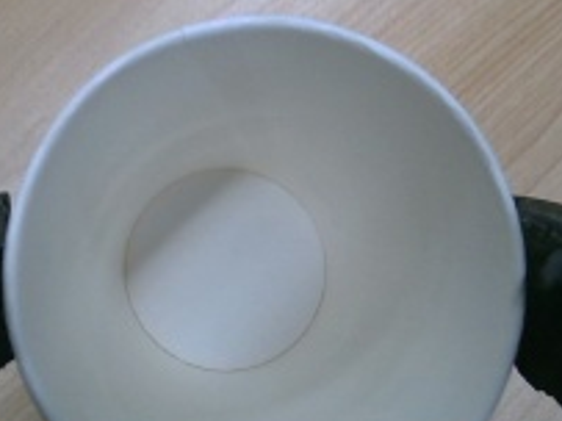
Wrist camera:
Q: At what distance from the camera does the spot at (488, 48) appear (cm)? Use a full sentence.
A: The distance between the lens and the spot at (488, 48) is 17.9 cm.
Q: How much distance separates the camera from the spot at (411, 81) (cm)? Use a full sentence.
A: From where the picture was taken, the spot at (411, 81) is about 8.2 cm away.
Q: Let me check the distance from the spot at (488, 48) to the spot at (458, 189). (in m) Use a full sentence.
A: The distance separating the spot at (488, 48) and the spot at (458, 189) is roughly 0.105 m.
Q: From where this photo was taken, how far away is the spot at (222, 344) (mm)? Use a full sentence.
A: The distance from the camera to the spot at (222, 344) is 154 mm.
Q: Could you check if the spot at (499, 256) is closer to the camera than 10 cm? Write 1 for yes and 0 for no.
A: 1
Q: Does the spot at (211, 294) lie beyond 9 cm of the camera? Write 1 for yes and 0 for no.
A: 1
